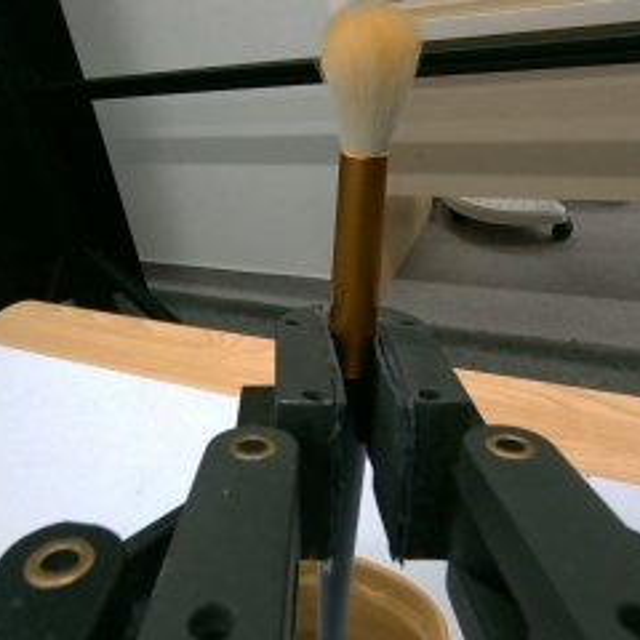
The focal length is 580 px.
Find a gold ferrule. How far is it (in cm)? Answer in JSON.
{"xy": [361, 201], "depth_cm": 8.9}
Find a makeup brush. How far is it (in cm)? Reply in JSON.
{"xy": [372, 36], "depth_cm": 7.8}
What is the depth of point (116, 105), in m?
1.59
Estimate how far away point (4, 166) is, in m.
1.42
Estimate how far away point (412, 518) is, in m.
0.08
